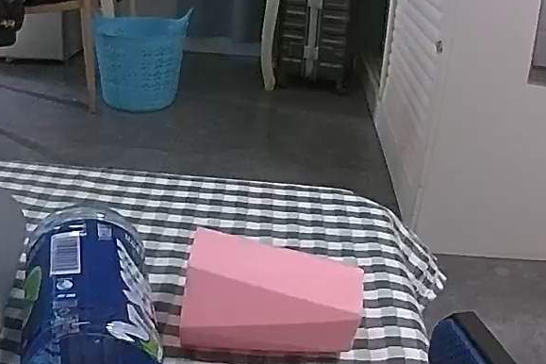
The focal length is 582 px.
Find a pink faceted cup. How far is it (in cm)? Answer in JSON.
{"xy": [266, 293], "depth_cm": 29.7}
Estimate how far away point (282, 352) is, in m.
0.314
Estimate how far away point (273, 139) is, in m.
1.906
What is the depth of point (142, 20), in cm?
213.9
